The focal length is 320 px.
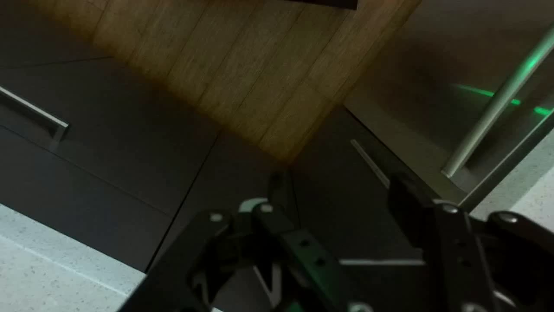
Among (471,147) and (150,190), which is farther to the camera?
(150,190)

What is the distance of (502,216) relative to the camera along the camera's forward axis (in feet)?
0.395

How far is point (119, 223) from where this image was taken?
0.478 meters

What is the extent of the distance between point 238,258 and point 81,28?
116.3 centimetres

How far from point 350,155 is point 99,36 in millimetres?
866

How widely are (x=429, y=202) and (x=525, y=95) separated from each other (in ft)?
1.564

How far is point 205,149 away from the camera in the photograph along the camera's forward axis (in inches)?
34.98

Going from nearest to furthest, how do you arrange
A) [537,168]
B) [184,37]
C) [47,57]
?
[537,168] → [47,57] → [184,37]

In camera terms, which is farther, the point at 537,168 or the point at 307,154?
the point at 307,154

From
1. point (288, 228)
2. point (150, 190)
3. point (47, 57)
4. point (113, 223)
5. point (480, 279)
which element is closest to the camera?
point (480, 279)

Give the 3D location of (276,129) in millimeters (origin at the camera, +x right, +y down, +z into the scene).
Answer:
(-8, -98, 1129)

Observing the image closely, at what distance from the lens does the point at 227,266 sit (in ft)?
0.380

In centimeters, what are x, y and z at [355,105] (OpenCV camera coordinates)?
(24.5, -16.7, 101.6)

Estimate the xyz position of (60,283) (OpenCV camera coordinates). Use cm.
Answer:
(-22.5, 13.0, 32.7)

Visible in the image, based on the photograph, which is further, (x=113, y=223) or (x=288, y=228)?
(x=113, y=223)

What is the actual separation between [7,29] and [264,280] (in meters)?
0.993

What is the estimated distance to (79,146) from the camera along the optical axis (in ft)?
1.873

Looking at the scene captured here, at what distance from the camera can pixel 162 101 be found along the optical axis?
98.3 centimetres

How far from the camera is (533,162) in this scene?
42.1cm

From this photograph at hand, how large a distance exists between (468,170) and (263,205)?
47.8cm

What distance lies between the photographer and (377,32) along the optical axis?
1.035 m

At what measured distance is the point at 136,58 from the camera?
1.036 m

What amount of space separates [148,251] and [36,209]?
0.153 m
